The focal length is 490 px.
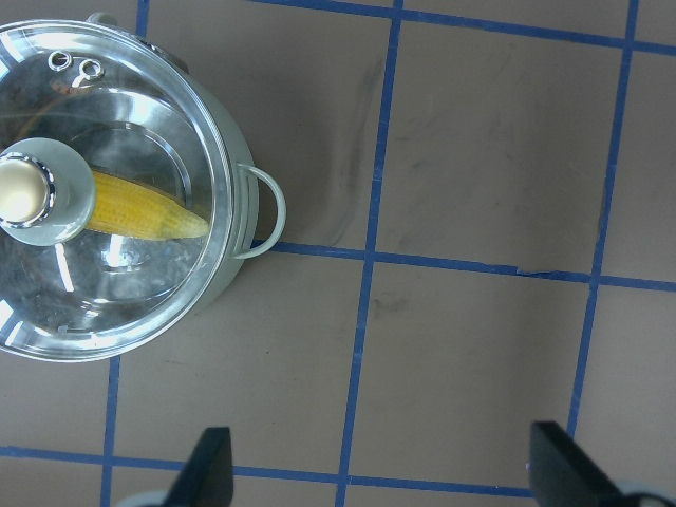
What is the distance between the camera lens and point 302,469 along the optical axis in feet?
1.664

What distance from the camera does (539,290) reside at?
501 mm

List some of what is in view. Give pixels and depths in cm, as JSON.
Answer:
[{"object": "lid", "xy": [117, 286], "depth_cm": 41.4}, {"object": "corn", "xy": [160, 207], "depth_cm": 39.7}]

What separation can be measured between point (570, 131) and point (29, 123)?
495 mm

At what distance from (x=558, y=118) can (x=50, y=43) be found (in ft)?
1.465

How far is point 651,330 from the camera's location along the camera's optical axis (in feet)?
1.669

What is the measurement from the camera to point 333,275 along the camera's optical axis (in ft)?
1.612

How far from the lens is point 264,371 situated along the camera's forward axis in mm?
497

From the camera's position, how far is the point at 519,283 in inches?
19.66

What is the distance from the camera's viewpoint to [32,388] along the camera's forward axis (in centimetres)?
48.9

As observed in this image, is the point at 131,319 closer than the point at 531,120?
Yes

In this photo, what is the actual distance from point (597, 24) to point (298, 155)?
32.3cm

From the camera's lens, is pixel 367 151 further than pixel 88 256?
Yes

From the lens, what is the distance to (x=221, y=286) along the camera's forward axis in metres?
0.398

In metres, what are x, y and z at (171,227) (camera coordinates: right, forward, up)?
(-0.142, 0.402, 0.019)

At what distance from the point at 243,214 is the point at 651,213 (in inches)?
16.20

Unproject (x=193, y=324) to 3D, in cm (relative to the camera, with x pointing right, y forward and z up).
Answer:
(-15.1, 49.0, -7.5)

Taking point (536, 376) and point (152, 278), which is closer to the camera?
point (152, 278)
